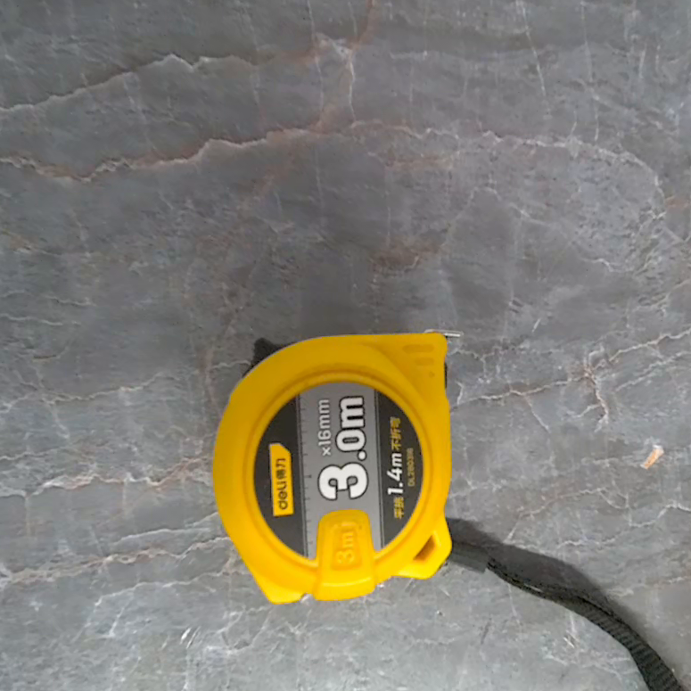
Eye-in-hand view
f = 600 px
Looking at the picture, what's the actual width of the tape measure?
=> 56 millimeters
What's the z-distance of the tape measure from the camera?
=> 140 millimeters
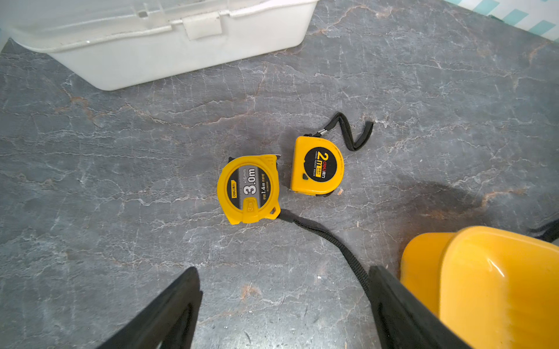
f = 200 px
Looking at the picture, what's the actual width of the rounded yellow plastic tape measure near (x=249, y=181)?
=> 57 millimeters
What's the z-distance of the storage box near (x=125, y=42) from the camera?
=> 162 millimeters
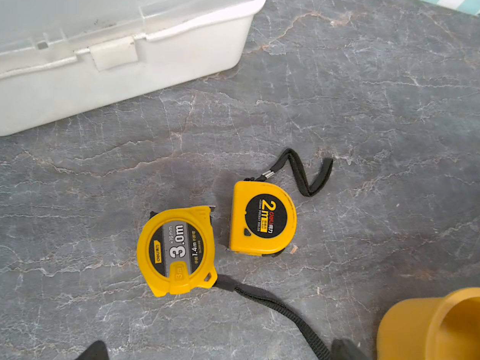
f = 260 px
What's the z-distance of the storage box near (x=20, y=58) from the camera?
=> 163 millimeters
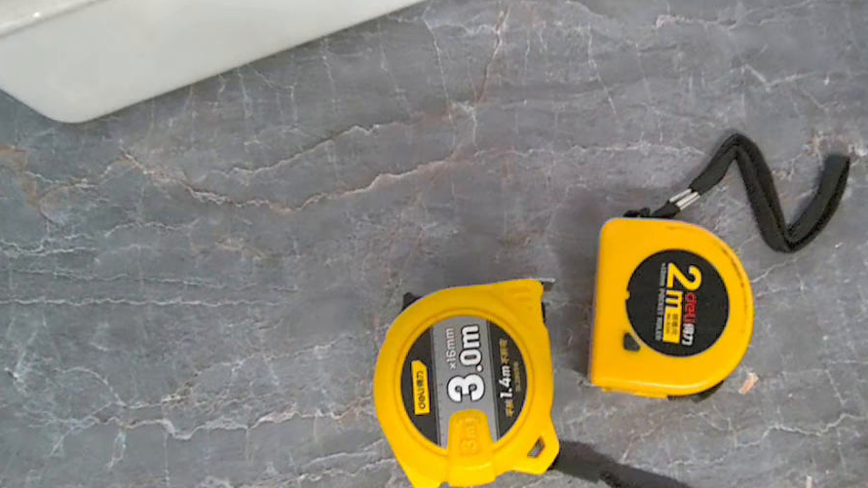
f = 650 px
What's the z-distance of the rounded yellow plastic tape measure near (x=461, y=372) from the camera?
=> 208 millimeters
